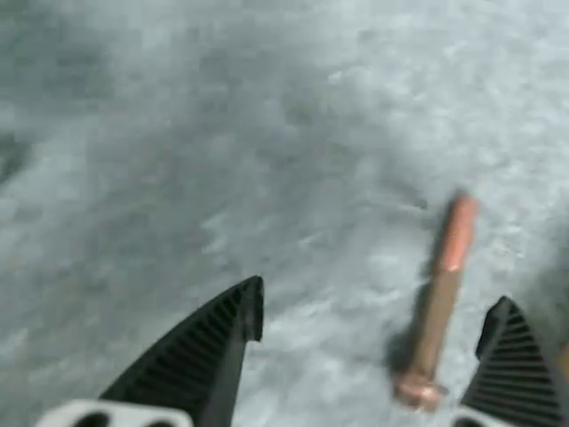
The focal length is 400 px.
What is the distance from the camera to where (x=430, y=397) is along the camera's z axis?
0.142 m

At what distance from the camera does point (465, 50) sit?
0.161 m

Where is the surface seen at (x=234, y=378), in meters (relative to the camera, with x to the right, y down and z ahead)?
(-0.015, 0.041, 0.101)

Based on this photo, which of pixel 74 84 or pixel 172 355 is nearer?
pixel 172 355

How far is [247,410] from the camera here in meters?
0.142

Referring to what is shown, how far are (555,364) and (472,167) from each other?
88 millimetres

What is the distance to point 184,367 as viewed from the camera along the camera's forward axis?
0.283ft

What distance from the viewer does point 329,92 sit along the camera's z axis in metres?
0.154

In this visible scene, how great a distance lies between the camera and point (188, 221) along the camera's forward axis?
14.5cm

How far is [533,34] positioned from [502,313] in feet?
0.408

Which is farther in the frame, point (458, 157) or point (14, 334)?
point (458, 157)

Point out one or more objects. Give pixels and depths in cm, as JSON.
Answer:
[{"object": "bolt", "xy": [437, 307], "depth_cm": 14.9}, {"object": "grey carpet", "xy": [223, 133], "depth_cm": 14.9}]

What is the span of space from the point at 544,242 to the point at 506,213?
0.062 feet

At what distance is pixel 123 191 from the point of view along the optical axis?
144 mm

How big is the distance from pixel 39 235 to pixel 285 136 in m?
0.093

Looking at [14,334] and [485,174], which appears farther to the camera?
[485,174]

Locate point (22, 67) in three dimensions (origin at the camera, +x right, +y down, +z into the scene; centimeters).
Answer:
(-9.7, -5.3, 14.3)

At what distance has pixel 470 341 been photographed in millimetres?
152
